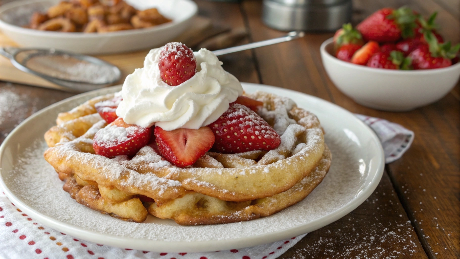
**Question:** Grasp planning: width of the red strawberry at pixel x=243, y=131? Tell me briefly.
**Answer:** Maybe 29 millimeters.

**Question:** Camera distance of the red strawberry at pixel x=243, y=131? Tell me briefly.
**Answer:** I'd say 388 millimeters.

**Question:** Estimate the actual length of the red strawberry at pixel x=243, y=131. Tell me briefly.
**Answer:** Estimated 46 millimeters.

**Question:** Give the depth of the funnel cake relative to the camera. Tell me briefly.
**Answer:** Estimated at 362 millimeters.

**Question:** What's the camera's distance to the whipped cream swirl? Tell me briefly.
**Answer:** The depth is 394 millimeters.

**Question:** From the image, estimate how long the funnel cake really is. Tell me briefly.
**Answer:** Probably 162 millimeters.

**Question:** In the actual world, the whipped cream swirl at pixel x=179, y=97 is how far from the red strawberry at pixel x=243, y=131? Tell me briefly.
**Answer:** roughly 46 millimeters

